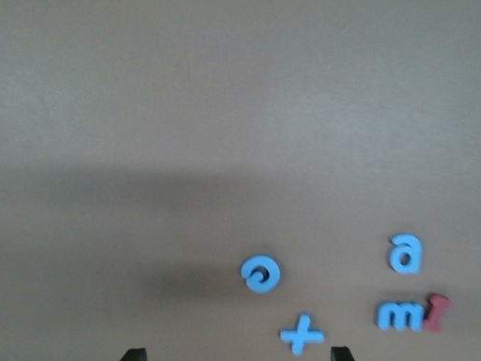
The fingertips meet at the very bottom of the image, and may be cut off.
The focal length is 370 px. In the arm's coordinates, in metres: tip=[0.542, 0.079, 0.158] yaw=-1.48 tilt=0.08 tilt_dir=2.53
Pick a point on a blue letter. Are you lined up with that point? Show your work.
Blue letter: at (408, 244)
Going straight down, the gripper lands at: (258, 264)
Gap right in the image ≈ 0.125 m
Gap up in the image ≈ 0.016 m
Image right, in the arm's axes = (cos(yaw), sin(yaw)) = (cos(-1.48), sin(-1.48)) = (0.091, -0.996)
Image up, in the arm's axes = (-sin(yaw), cos(yaw)) = (0.996, 0.091)
Move = gap right × image right + gap up × image up = 0.125 × (0.091, -0.996) + 0.016 × (0.996, 0.091) = (0.027, -0.123) m
Target = tip + move = (0.542, 0.079) + (0.027, -0.123) = (0.569, -0.044) m
Distance to move = √(0.027² + (-0.123)²) = 0.126 m
Lined up (within 0.02 m)? 0.126 ≥ 0.02, so no
